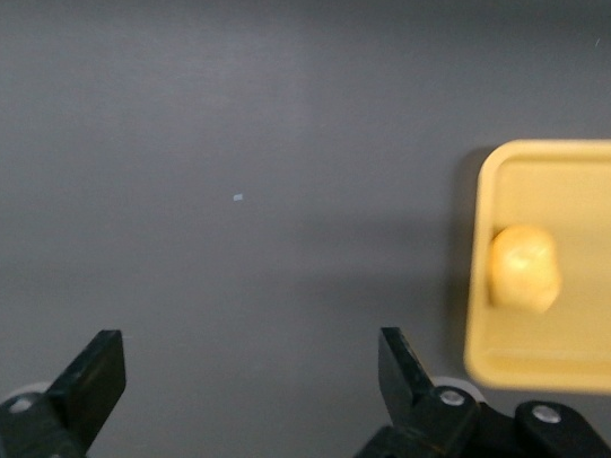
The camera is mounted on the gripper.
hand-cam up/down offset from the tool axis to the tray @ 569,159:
Up 7.1 cm
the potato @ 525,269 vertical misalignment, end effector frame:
Down 3.6 cm
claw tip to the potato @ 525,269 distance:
36.3 cm
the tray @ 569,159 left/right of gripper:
Right
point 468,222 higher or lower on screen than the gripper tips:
Higher
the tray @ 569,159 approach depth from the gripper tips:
29.2 cm
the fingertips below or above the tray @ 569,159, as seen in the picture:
Below
